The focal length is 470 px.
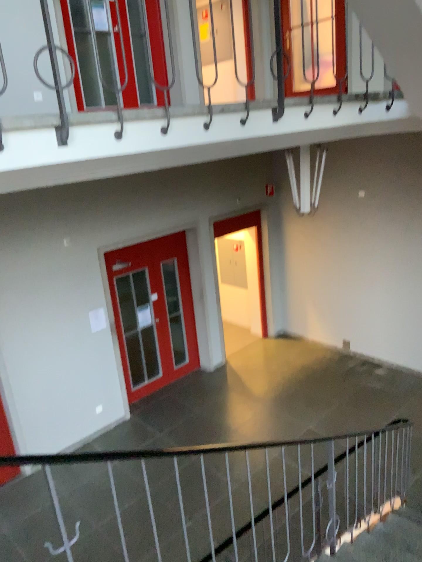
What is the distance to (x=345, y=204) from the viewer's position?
489cm

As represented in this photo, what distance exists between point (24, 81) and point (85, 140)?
1.25ft

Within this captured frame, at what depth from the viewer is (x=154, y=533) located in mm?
2637

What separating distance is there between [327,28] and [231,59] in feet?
2.97

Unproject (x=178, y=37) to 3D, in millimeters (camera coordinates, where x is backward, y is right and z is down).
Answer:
(-2363, -161, -1194)

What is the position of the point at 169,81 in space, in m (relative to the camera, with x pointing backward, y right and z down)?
(-2.41, -0.21, -0.99)

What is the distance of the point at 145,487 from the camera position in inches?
80.1

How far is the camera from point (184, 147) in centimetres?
256

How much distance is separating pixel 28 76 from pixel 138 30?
1.97 ft

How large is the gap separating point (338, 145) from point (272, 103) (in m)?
1.87

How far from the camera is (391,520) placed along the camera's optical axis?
154 inches

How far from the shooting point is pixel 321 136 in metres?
3.39

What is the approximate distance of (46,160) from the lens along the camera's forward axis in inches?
83.4

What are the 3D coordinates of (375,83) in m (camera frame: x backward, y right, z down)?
(-3.50, 1.23, -1.42)

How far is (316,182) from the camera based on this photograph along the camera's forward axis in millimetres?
4812

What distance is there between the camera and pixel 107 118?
2271 millimetres

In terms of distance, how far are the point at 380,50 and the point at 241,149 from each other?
3.04ft
